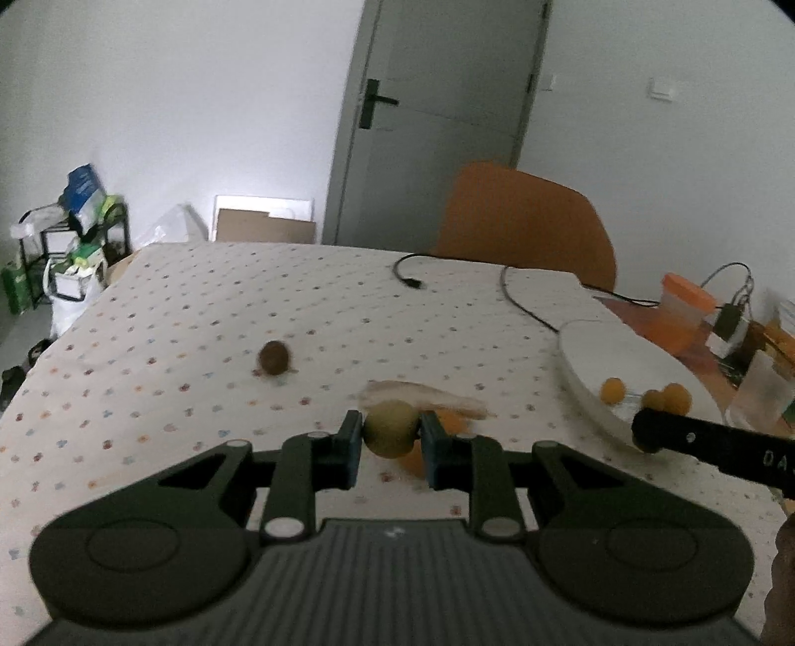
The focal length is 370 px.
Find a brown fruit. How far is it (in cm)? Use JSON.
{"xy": [274, 357], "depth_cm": 25.6}
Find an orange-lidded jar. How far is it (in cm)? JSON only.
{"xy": [685, 303], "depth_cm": 41.2}
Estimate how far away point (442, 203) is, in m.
1.668
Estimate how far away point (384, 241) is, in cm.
171.3
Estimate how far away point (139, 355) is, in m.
0.242
